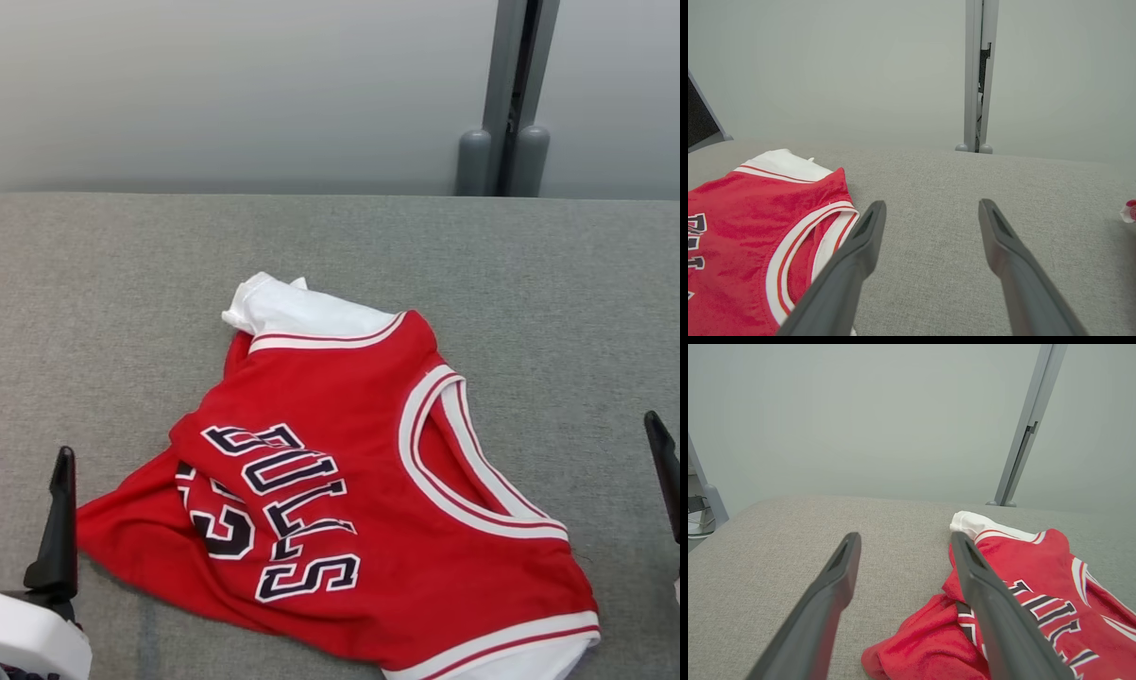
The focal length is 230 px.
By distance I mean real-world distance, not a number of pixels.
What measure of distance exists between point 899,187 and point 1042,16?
493 mm

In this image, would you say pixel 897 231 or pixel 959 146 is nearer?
pixel 897 231

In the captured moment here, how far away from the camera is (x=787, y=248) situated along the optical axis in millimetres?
222

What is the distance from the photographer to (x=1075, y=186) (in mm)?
287

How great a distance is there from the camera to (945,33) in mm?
566

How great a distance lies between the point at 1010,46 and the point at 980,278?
1.791ft

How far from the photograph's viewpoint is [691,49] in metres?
0.82

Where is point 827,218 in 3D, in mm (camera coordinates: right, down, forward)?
(-92, 54, 252)

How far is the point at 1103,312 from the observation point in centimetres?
15.1

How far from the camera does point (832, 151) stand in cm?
45.3

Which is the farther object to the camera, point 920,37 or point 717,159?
point 920,37

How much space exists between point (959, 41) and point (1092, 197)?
1.532 ft

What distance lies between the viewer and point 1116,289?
0.535ft

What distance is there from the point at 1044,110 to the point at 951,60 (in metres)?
0.27

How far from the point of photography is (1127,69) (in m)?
0.48

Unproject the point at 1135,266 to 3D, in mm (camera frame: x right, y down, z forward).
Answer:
(198, 87, 177)

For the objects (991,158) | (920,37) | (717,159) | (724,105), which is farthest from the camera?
(724,105)

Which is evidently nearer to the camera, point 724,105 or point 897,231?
point 897,231

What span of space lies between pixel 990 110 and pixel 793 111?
0.65m

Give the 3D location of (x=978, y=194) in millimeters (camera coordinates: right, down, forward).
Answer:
(84, 34, 284)

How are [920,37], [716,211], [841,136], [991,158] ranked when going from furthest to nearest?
[841,136]
[920,37]
[991,158]
[716,211]

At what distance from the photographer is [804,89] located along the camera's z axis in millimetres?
771

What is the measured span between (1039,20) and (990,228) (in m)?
0.59
